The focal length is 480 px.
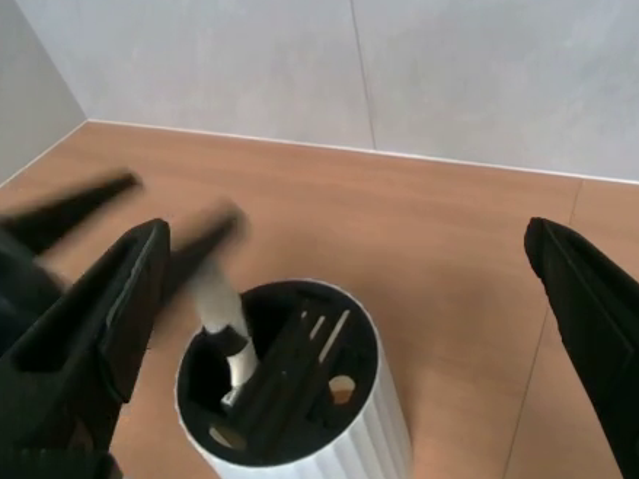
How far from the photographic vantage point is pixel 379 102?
0.746m

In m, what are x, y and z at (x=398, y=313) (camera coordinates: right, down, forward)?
(0.098, 0.093, 0.599)

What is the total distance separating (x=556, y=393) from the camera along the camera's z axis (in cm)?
48.4

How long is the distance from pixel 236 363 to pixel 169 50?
0.736 meters

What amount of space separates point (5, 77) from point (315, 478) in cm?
109.5

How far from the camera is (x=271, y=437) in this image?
30.7 cm

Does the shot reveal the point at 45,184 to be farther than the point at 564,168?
Yes

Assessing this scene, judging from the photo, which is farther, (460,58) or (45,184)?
(45,184)

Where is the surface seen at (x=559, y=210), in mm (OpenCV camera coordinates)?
(328, -40, 651)

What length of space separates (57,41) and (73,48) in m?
0.046

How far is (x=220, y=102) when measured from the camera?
0.926 m

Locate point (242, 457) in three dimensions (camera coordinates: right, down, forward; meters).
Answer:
(-0.049, 0.138, 0.300)

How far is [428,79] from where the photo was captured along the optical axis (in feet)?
2.212

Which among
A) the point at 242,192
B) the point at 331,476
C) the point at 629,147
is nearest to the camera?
the point at 331,476

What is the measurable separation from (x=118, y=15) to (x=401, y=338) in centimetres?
78.3

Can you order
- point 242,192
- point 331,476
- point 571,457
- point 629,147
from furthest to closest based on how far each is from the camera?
point 242,192, point 629,147, point 571,457, point 331,476

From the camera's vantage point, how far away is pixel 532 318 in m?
0.553

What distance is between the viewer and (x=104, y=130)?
47.27 inches

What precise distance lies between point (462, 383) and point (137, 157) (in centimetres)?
85.4

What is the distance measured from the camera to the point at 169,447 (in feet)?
1.748

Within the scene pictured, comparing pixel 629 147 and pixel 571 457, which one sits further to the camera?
pixel 629 147

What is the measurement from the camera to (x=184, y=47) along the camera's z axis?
2.819 ft

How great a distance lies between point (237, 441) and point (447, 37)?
543mm
